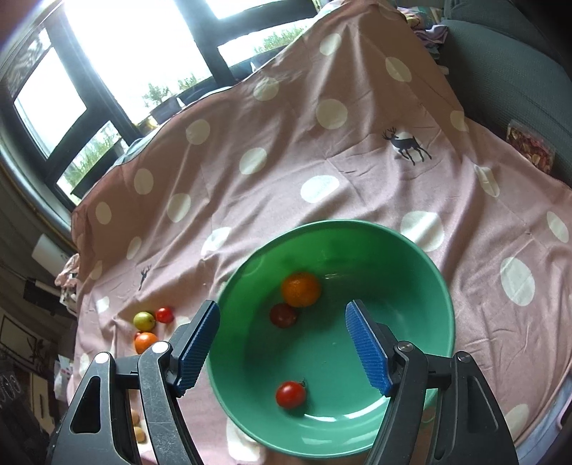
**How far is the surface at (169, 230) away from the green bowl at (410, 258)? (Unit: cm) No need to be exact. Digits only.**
46

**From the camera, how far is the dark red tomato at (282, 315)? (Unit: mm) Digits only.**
228

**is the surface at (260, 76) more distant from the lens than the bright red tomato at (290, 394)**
yep

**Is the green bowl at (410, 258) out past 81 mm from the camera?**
yep

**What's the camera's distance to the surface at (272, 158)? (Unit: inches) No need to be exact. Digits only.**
17

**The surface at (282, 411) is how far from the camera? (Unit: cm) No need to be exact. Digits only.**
17

